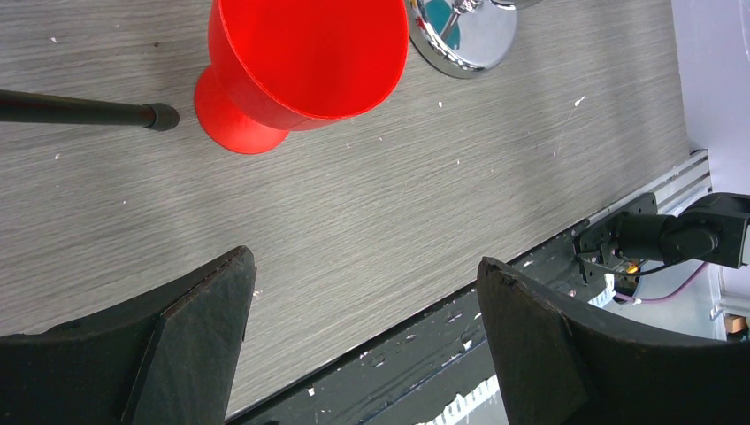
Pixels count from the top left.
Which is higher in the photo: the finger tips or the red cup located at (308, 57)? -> The red cup located at (308, 57) is higher in the photo.
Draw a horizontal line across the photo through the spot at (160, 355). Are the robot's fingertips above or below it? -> In the photo, the robot's fingertips are above the spot at (160, 355).
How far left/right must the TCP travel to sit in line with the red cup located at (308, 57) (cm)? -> Approximately 3.5 cm to the left.
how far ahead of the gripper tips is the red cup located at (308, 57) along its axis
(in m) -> Approximately 0.128 m.
